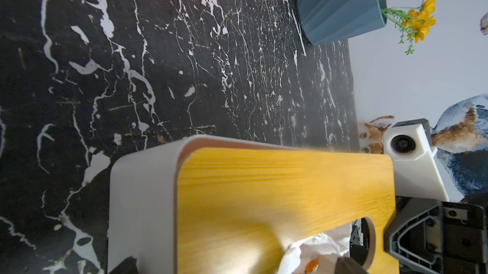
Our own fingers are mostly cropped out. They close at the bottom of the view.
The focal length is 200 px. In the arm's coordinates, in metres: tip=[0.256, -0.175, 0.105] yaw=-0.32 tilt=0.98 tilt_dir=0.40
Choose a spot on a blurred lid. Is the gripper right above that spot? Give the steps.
Blurred lid: pixel (238, 268)
Spot straight below the gripper: (239, 268)
Gap right in the image ≈ -0.010 m
Gap up in the image ≈ 0.004 m
Image right, in the arm's axes = (cos(yaw), sin(yaw)) = (cos(-0.32), sin(-0.32)) = (0.949, -0.315)
Image up, in the arm's axes = (-sin(yaw), cos(yaw)) = (0.315, 0.949)
Move = gap right × image right + gap up × image up = -0.010 × (0.949, -0.315) + 0.004 × (0.315, 0.949) = (-0.008, 0.007) m
New position = tip + move = (0.256, -0.175) + (-0.008, 0.007) = (0.248, -0.168) m
Distance to move = √((-0.008)² + 0.007²) = 0.011 m
Lined up (within 0.02 m)? 0.011 < 0.02, so yes
